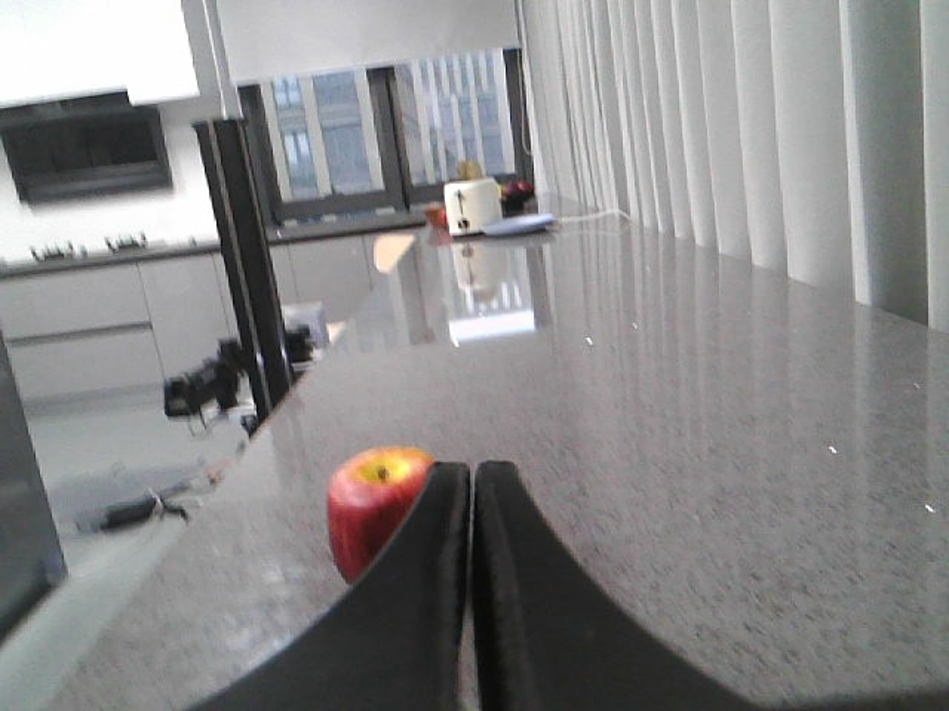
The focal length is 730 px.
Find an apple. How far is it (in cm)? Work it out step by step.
Location: (374, 508)
Opposite edges: (331, 549), (403, 448)
Span in pixels = sqrt((403 - 331)**2 + (549 - 448)**2) = 124 px
Real span ~ 6.3 cm
Distance = focal length * real span / span in pixels = 730 * 6.3 / 124 = 37.1 cm
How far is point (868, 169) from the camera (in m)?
0.779
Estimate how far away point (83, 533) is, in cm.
259.1
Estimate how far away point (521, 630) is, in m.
0.075
